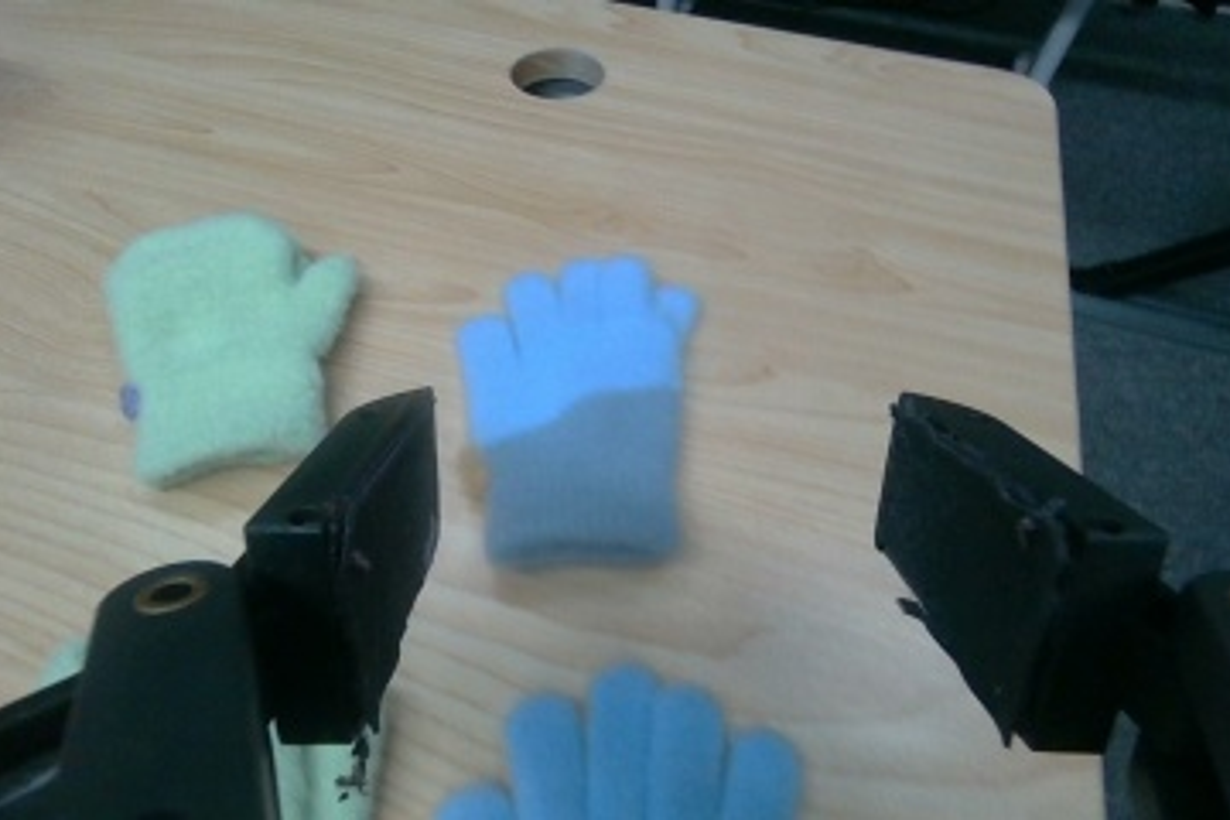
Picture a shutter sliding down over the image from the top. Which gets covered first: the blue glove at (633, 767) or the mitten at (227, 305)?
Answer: the mitten
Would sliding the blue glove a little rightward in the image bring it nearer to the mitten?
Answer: no
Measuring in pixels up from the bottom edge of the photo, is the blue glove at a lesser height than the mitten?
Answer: yes
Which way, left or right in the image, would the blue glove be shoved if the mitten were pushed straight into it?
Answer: right
